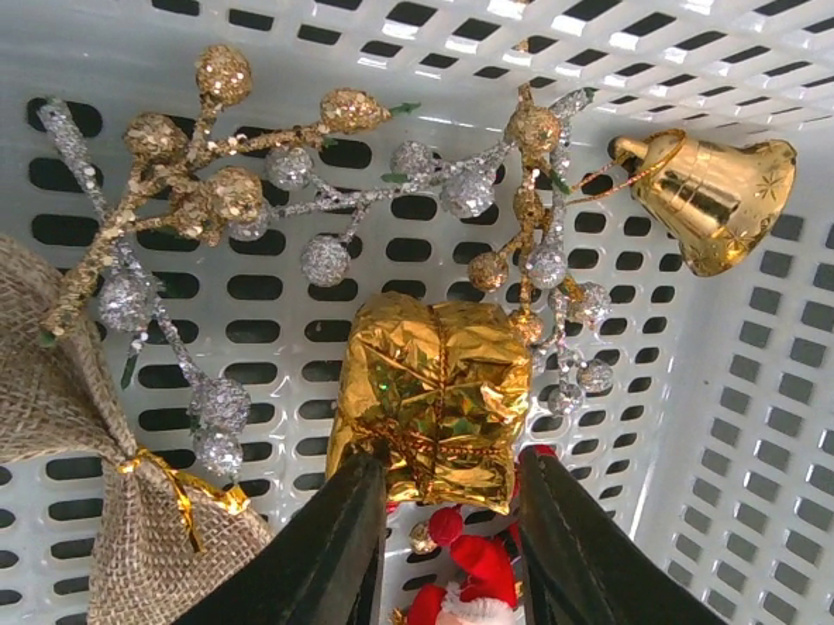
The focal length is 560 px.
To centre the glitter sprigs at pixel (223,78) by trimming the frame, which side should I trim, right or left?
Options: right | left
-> right
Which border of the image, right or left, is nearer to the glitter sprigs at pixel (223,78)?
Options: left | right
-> left
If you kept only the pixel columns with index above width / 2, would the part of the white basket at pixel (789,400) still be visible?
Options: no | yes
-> yes
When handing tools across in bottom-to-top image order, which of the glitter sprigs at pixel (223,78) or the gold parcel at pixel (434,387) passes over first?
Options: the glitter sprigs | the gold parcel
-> the gold parcel
